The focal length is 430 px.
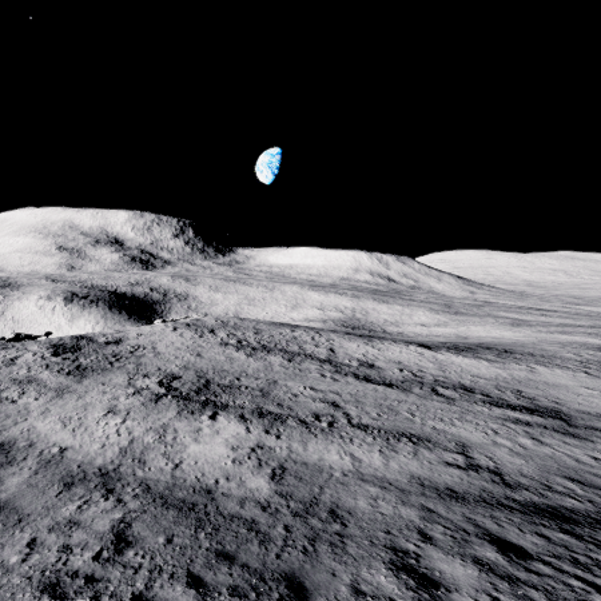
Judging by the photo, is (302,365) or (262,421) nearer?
(262,421)

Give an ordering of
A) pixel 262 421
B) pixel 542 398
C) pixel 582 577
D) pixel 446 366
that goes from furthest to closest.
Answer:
pixel 446 366
pixel 542 398
pixel 262 421
pixel 582 577

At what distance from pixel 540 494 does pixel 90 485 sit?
14423mm

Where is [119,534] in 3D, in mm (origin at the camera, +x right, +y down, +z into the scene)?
(-4298, 5573, 9656)

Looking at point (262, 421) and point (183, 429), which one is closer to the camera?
point (183, 429)

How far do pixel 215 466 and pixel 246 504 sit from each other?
2959 mm

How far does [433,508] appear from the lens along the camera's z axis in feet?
42.5

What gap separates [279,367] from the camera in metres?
34.5

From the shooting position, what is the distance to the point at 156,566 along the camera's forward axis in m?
8.38

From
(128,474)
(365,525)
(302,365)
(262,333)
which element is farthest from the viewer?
(262,333)

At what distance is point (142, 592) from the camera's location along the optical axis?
7523 mm

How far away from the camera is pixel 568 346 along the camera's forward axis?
65816 mm

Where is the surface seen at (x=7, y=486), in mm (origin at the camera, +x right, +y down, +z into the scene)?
(-8728, 5589, 11808)

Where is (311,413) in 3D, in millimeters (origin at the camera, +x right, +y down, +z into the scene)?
(473, 5978, 22438)

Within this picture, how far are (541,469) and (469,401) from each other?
11752mm

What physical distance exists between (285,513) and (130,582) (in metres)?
4.93

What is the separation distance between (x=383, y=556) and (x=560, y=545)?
4.64m

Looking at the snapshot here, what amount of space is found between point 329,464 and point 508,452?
27.3 ft

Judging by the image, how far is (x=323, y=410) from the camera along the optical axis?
23.3 m

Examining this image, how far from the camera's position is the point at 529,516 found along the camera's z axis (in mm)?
12930

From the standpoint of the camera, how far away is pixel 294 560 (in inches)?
364

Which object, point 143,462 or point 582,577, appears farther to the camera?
point 143,462

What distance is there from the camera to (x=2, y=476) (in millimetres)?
12546
